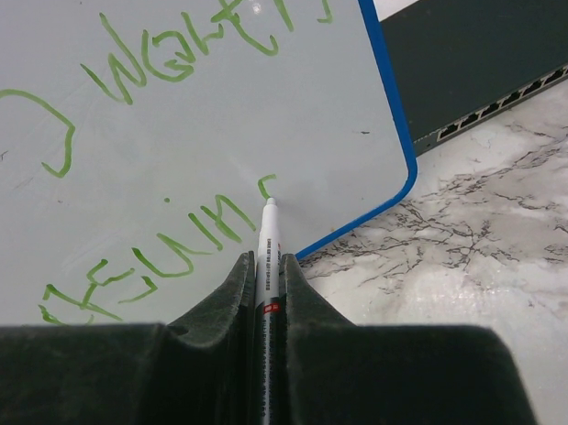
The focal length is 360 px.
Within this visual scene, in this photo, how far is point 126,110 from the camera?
0.138m

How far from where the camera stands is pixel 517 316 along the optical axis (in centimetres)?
19.5

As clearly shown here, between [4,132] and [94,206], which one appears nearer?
[4,132]

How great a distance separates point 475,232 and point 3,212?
0.246 meters

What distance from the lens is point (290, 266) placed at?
0.420 feet

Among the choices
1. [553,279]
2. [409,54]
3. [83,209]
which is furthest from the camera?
[409,54]

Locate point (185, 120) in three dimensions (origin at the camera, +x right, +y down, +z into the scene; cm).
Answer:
(-4.0, -3.7, 14.5)

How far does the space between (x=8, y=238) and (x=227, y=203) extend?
9.9cm

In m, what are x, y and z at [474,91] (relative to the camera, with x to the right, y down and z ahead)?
(0.121, -0.077, 0.226)

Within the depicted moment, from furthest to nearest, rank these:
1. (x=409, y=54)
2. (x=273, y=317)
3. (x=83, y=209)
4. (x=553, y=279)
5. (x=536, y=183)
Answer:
1. (x=409, y=54)
2. (x=536, y=183)
3. (x=553, y=279)
4. (x=83, y=209)
5. (x=273, y=317)

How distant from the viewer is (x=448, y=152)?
240 mm

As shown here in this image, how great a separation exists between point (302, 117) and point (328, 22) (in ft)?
0.125

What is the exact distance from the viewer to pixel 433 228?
8.86 inches

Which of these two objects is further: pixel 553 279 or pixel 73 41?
pixel 553 279

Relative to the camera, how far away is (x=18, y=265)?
0.562ft

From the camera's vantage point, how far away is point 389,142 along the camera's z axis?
0.177 meters

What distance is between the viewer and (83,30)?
120mm

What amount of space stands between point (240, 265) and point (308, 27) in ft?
0.304

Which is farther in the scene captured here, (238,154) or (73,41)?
(238,154)

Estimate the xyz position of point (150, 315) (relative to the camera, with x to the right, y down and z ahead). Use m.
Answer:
(-0.079, 0.061, 0.212)

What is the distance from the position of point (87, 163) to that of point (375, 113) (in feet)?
0.415

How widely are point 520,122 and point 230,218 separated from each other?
0.653 ft

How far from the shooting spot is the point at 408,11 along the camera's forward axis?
26.2 centimetres
